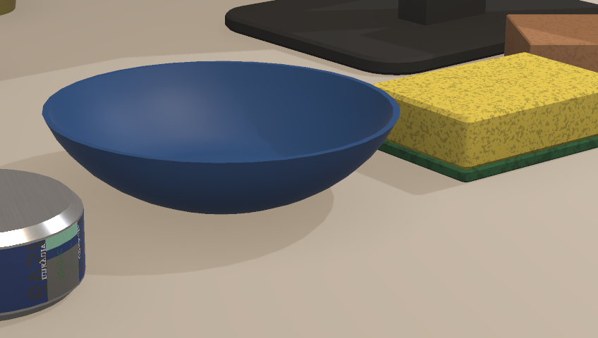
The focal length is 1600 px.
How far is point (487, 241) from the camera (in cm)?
68.0
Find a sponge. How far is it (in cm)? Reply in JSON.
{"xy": [493, 115], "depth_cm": 75.1}
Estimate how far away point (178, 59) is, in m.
0.96
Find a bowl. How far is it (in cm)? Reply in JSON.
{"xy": [221, 129], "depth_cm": 79.0}
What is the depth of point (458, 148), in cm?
74.9
